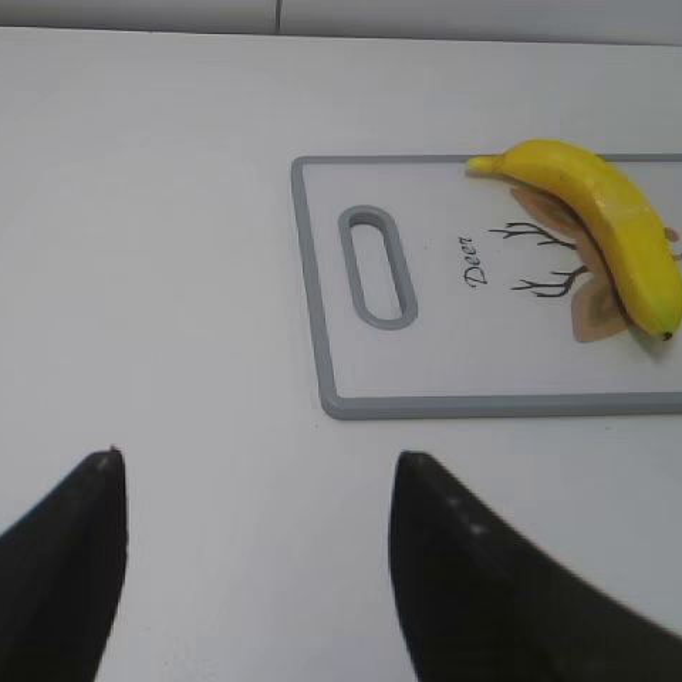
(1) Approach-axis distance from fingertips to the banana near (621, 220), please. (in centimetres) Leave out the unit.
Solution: 34.7
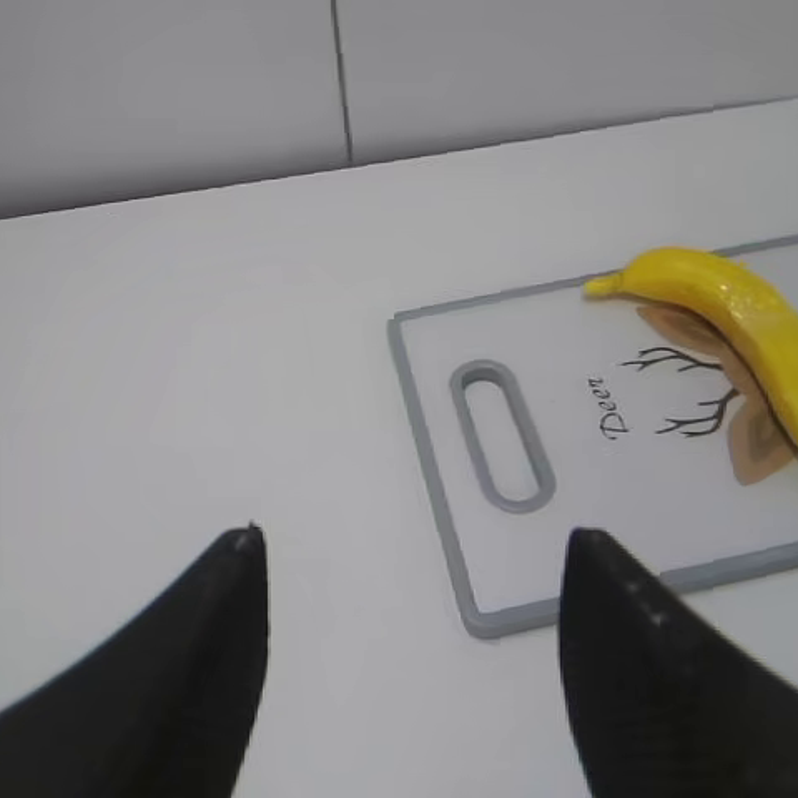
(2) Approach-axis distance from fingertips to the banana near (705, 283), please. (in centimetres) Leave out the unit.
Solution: 38.4
